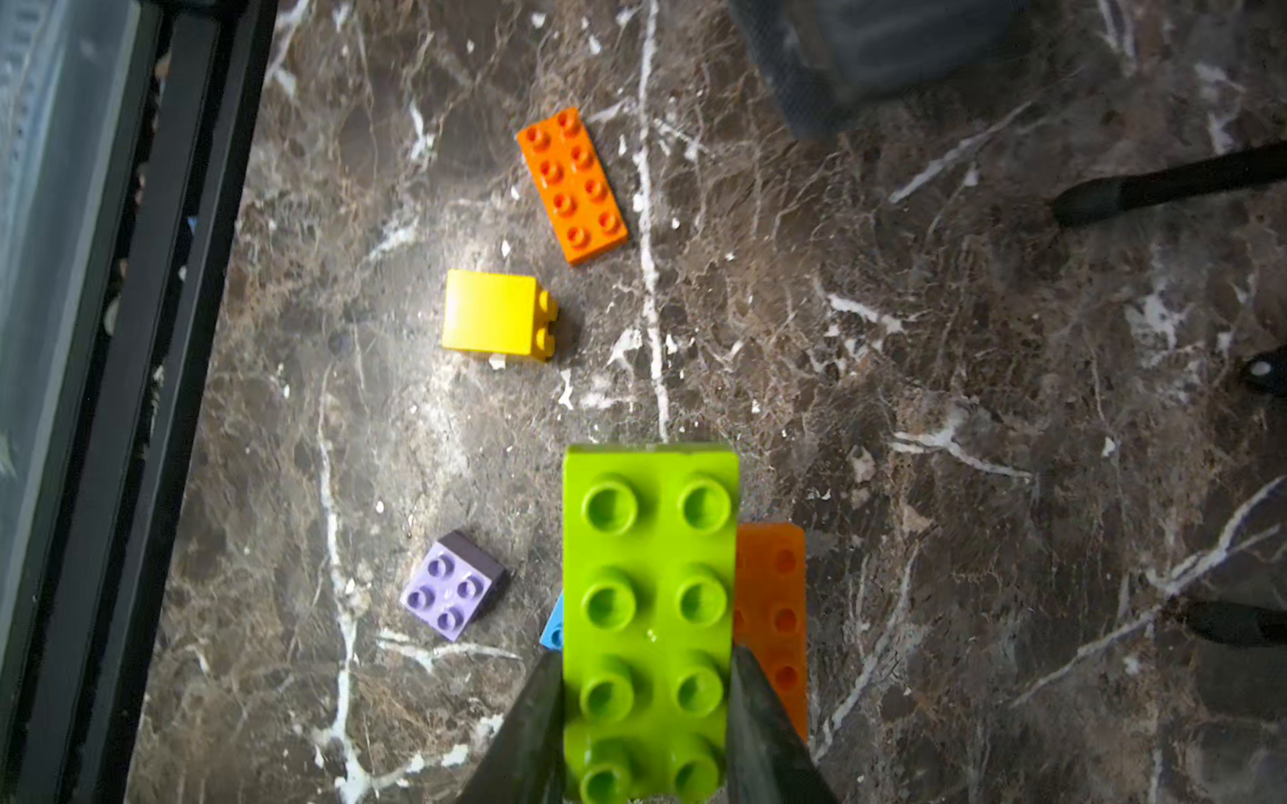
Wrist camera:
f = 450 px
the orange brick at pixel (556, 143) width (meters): 0.03
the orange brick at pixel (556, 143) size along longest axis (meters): 0.07
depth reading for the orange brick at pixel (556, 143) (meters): 0.22
